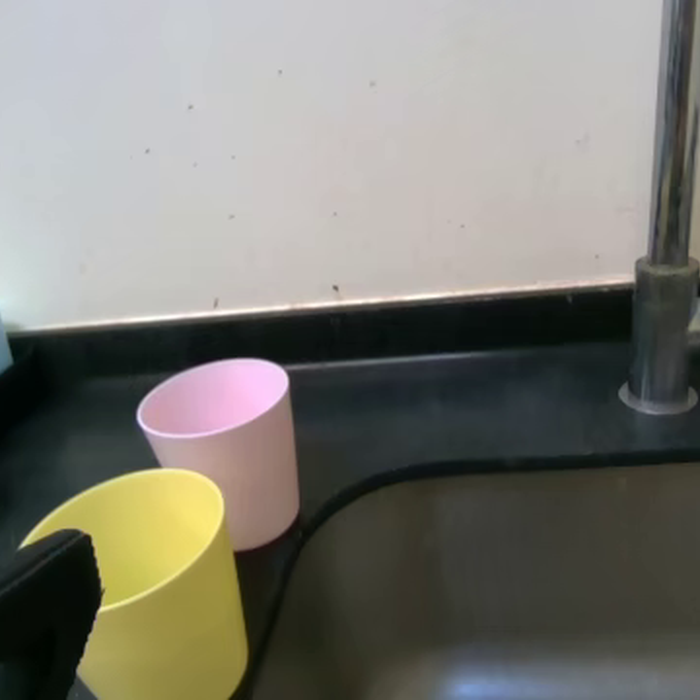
**Question:** In a depth map coloured red for near and blue for far, would the yellow cup at [168, 644] be bluer than the chrome tap?
**Answer:** no

**Question:** Sweeping your eyes across this photo in one direction, from which side, left or right, should you start so that the chrome tap is seen before the yellow cup at [168, 644]?
**Answer:** right

**Question:** If the chrome tap is nudged a bit to the left in the camera view, does the horizontal gap between it and the pink cup at [216, 411] shrink?
**Answer:** yes

**Question:** If the lens is focused on the yellow cup at [168, 644], should I tell the photographer to turn the focus farther or nearer to sharpen the chrome tap?
**Answer:** farther

**Question:** If one sentence says the pink cup at [216, 411] is not left of centre and another says the pink cup at [216, 411] is not right of centre, which sentence is wrong, the second or the first?
**Answer:** the first

